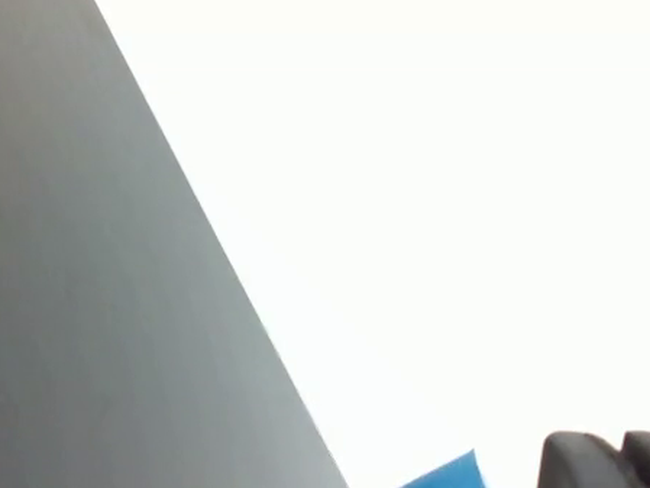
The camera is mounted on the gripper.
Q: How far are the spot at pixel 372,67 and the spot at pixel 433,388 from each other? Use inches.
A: Roughly 9.8 in.
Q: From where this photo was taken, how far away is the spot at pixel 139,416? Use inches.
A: I'd estimate 14.0 in.
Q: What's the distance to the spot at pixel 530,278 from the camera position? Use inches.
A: Its depth is about 25.1 in.
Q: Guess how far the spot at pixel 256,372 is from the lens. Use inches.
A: About 23.0 in from the camera.
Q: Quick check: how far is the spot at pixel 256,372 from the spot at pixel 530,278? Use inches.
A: roughly 8.2 in
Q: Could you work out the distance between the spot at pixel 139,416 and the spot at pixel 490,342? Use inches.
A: It's about 14.2 in.
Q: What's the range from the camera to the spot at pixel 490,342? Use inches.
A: Approximately 25.9 in.
